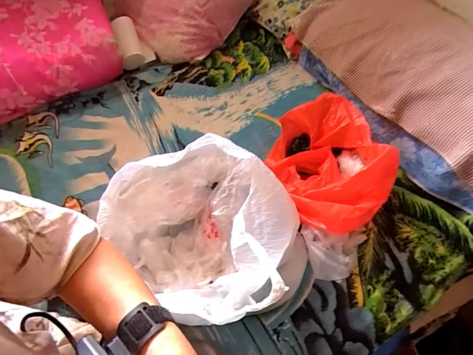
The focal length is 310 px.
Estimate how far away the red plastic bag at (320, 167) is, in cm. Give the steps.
Edges: (281, 116), (375, 213)
True size ≈ 29.1 cm
Apparent size = √((375 - 281)² + (213 - 116)²) = 135 px
Depth = focal length × true size / apparent size = 310 × 29.1 / 135 = 66.8 cm
